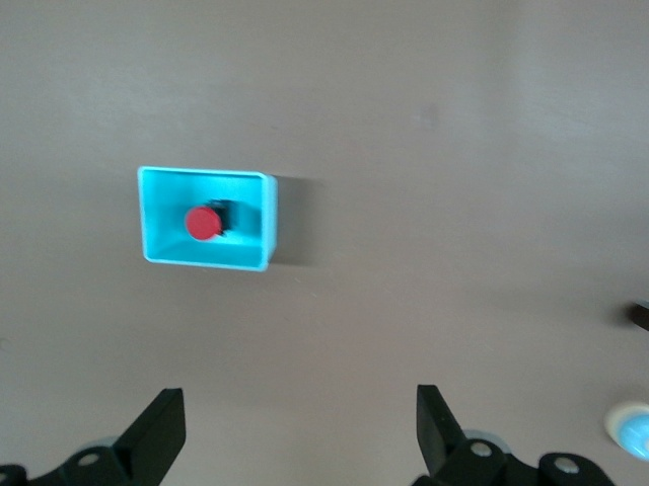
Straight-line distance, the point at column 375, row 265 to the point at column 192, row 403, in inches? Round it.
Approximately 14 in.
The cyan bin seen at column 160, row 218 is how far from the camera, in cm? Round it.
46 cm from the camera.
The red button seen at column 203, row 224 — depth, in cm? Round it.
That's 42 cm.
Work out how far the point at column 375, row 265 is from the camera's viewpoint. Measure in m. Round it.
Depth: 0.49 m.
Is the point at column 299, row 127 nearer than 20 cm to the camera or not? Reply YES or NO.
NO
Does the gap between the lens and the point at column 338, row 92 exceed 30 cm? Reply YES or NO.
YES
